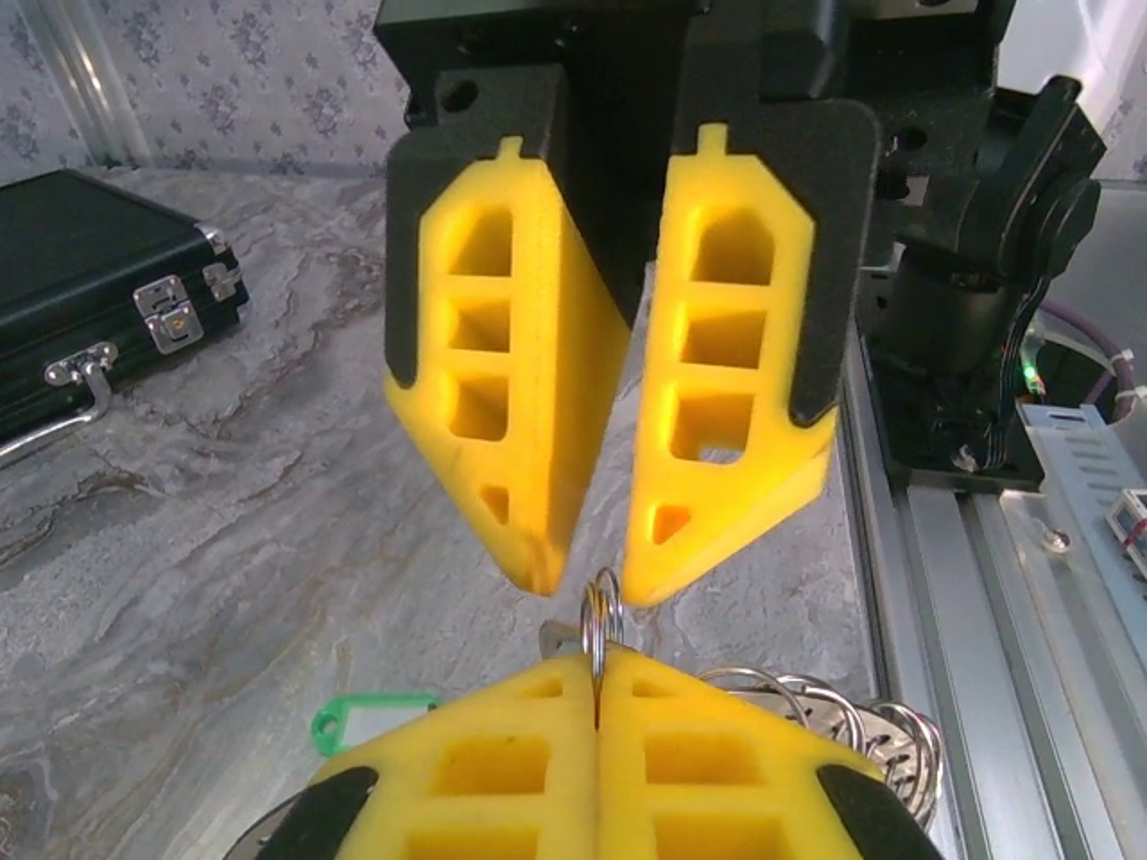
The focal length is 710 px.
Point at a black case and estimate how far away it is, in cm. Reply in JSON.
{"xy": [101, 267], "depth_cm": 37.4}
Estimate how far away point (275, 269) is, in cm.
51.3
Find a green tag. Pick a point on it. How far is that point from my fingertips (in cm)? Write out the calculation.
Where the fingertips would meet: at (592, 695), depth ≈ 9.3 cm
Green tag: at (355, 717), depth ≈ 24.9 cm
Forward = object depth − fingertip depth = 24.9 − 9.3 = 15.6 cm
Right of the fingertips ≈ -8.2 cm
Down from the fingertips ≈ 6.7 cm
Total distance = √(forward² + right² + down²) = √(15.6² + (-8.2)² + 6.7²) = 18.9 cm
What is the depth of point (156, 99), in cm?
73.1
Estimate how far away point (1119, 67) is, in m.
0.279
